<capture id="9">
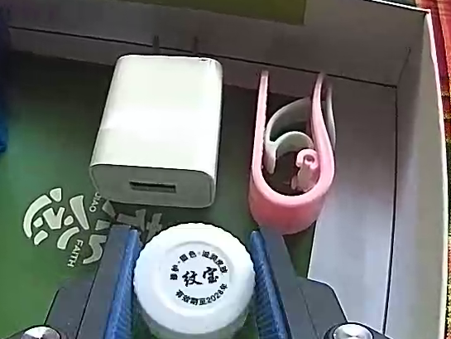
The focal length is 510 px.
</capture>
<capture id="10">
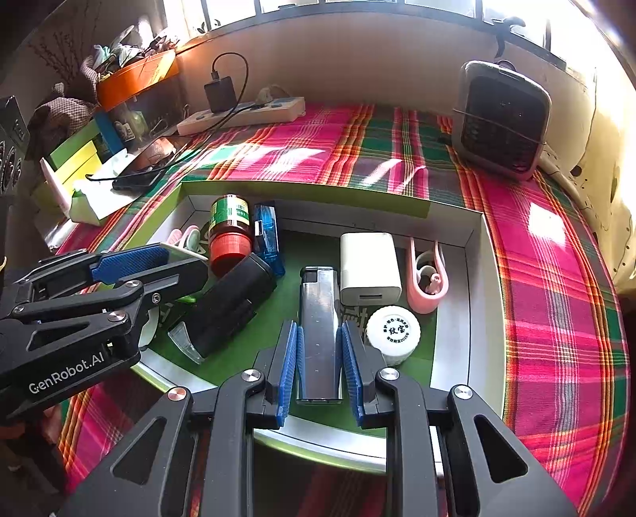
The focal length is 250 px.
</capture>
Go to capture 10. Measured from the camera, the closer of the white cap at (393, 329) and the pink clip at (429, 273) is the white cap.
